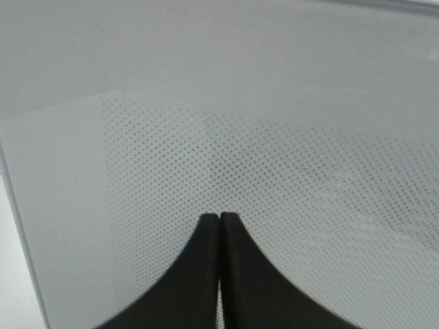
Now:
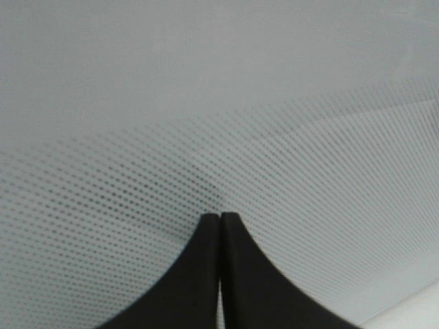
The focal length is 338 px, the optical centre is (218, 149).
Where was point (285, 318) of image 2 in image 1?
on the gripper
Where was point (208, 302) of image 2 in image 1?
on the gripper
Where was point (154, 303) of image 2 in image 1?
on the gripper
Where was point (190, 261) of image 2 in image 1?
on the gripper
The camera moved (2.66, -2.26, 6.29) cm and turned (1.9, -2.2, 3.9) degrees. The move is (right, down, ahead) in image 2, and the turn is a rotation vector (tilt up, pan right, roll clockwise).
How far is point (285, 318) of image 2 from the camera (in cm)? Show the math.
Match in image 1: it moves with the camera, so can't triangulate
Estimated depth: about 6.1 cm
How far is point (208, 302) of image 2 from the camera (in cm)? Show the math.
Match in image 1: it moves with the camera, so can't triangulate
Estimated depth: about 6.7 cm
